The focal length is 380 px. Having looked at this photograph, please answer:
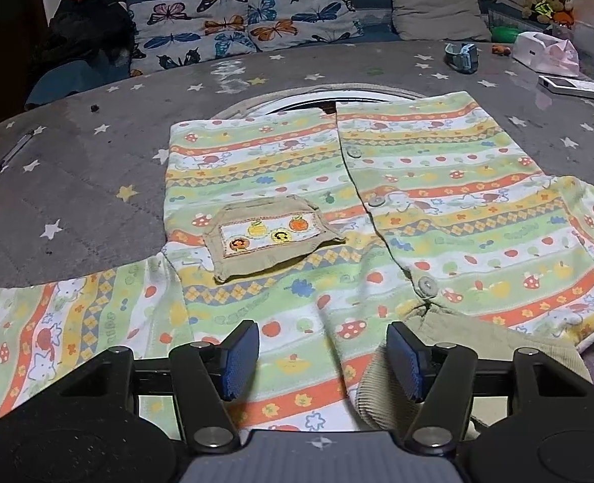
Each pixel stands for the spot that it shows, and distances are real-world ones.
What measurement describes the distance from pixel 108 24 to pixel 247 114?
4.776 ft

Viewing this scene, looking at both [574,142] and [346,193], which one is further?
[574,142]

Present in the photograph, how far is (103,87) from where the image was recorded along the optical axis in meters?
0.516

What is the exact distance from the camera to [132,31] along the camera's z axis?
58.01 inches

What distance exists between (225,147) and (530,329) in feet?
0.949

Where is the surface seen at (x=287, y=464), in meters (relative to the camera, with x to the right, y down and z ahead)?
(-0.002, 0.037, 0.054)

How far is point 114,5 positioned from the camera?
1.360 m

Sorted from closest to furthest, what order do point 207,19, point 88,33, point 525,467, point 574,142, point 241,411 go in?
point 525,467 < point 241,411 < point 574,142 < point 88,33 < point 207,19

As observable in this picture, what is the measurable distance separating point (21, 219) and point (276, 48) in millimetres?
1619

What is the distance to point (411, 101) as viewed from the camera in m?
0.396

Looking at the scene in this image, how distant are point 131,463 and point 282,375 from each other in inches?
4.89

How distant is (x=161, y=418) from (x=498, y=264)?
210mm

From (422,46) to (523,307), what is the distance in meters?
0.561

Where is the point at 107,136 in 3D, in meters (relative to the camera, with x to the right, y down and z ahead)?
(-0.220, -0.119, 0.381)

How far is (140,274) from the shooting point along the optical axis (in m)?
0.222

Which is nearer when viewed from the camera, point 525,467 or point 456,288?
point 525,467

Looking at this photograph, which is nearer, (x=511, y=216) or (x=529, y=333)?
(x=529, y=333)

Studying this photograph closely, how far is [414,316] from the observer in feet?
0.601

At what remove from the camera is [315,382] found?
16.7 cm

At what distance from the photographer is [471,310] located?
186 millimetres

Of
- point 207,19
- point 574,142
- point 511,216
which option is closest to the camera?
point 511,216

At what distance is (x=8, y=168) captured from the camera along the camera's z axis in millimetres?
360

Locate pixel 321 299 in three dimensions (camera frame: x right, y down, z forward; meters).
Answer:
(0.013, 0.031, 0.199)
